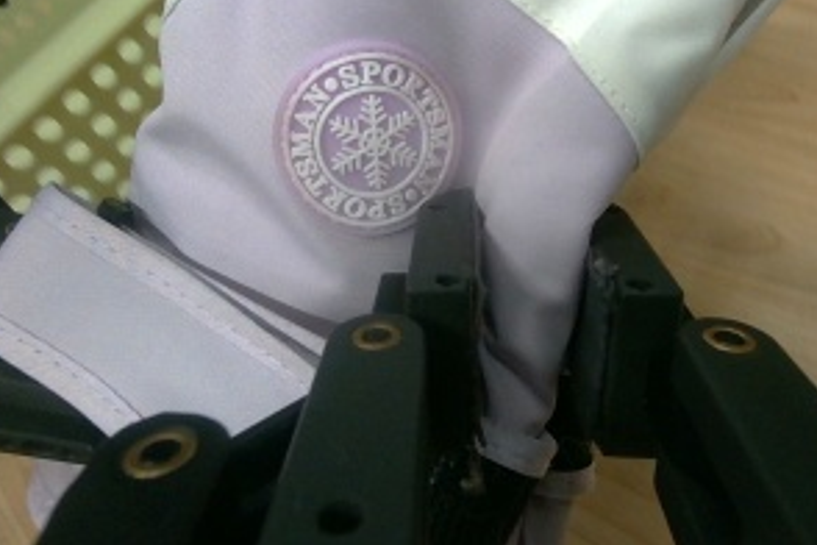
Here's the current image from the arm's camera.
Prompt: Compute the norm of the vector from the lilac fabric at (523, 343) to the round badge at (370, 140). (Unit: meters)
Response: ~0.038 metres

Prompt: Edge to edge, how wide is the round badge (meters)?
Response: ~0.027 metres

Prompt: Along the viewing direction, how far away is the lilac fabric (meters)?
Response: ~0.089 metres

